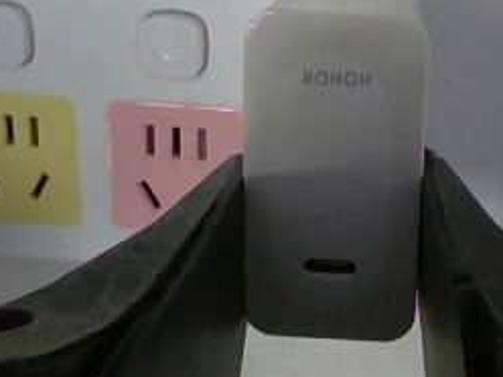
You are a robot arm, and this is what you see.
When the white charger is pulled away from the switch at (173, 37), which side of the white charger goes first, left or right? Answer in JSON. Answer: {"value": "right"}
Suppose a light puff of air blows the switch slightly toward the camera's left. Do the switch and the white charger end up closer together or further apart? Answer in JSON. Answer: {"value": "further apart"}
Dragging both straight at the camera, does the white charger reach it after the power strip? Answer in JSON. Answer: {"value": "no"}
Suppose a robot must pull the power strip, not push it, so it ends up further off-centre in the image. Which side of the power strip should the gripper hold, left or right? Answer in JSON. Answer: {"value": "left"}
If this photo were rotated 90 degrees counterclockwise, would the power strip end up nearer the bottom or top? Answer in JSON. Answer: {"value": "bottom"}
